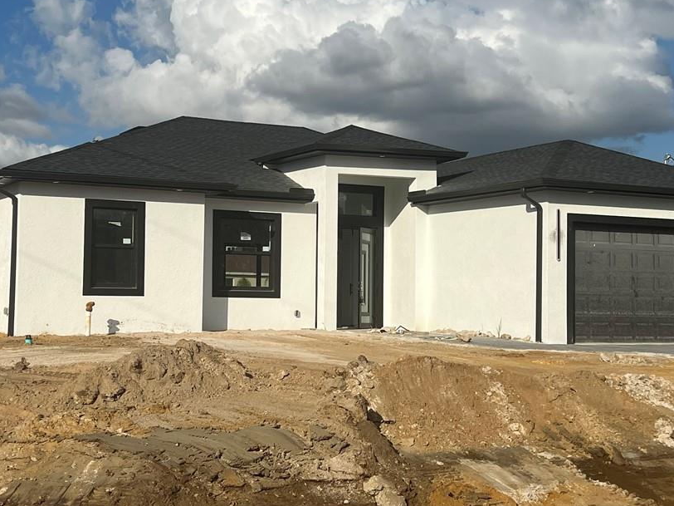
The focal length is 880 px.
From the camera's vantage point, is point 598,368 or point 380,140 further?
point 380,140

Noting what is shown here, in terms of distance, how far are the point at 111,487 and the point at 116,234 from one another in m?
11.1

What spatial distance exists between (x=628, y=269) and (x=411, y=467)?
36.8 ft

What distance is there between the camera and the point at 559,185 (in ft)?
55.7

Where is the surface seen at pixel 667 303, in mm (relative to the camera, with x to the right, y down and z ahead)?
(6828, 1044, 18205)

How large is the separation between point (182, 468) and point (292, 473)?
3.06 feet

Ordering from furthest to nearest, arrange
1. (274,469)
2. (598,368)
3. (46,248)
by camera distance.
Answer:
(46,248), (598,368), (274,469)

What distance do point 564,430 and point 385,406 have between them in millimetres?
1997

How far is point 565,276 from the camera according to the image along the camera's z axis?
56.5 ft

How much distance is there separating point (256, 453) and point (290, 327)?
37.7ft

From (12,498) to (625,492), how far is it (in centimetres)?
523

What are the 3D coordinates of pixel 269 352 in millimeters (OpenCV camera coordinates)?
(-1061, 1562, 13791)

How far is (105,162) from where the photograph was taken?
58.2ft

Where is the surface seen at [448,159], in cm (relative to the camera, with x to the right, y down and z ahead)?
(255, -213, 2011)

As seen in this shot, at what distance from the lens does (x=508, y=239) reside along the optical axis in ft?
58.7

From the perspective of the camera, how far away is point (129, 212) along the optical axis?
1731cm

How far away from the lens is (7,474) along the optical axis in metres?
6.75

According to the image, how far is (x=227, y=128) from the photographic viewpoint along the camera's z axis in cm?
2383

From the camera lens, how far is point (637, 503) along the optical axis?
7712mm

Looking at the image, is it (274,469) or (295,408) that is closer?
(274,469)

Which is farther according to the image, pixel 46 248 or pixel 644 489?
pixel 46 248

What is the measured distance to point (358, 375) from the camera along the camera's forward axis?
33.5ft

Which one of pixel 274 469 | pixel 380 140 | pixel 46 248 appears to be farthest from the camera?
pixel 380 140
